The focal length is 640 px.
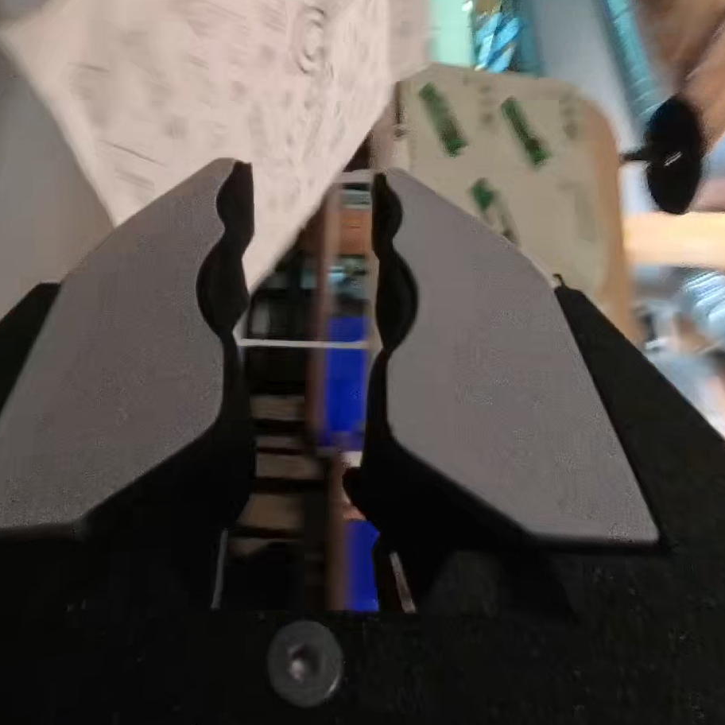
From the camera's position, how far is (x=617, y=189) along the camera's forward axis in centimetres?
56.6

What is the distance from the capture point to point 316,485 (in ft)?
6.37

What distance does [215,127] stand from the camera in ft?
0.66

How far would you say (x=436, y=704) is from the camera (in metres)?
0.06

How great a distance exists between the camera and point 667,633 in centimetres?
6.3

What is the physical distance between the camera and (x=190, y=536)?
76mm

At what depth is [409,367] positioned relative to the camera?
83 millimetres
